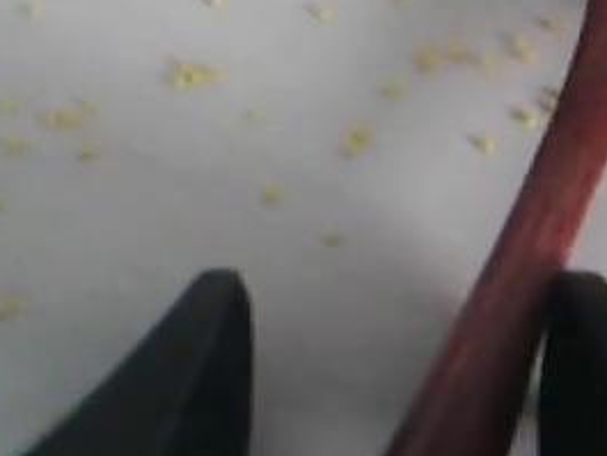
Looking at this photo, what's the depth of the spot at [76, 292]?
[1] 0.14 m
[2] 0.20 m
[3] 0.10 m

[1]

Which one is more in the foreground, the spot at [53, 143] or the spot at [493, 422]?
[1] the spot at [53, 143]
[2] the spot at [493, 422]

[2]

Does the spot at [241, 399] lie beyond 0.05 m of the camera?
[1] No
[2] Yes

[2]

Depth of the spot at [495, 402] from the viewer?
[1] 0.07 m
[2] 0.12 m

[2]

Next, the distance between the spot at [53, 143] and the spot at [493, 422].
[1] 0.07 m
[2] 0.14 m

[1]

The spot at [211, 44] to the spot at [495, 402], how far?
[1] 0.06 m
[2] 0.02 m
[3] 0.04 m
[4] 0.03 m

[1]

